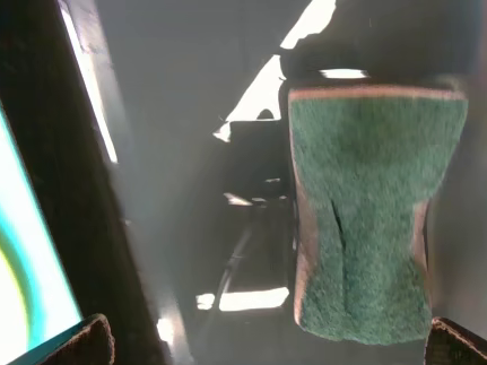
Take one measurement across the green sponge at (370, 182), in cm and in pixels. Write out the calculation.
Real span ~ 9.1 cm
Edges: (356, 341), (379, 84)
Span in the image = sqrt((379 - 356)**2 + (341 - 84)**2) = 258 px
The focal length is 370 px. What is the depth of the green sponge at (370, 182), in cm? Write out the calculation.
Distance = focal length * real span / span in the image = 370 * 9.1 / 258 = 13.1 cm
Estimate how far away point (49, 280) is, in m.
0.18
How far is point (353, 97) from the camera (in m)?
0.11
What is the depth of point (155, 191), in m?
0.16
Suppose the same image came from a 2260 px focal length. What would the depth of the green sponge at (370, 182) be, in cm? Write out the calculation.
Distance = focal length * real span / span in the image = 2260 * 9.1 / 258 = 79.7 cm
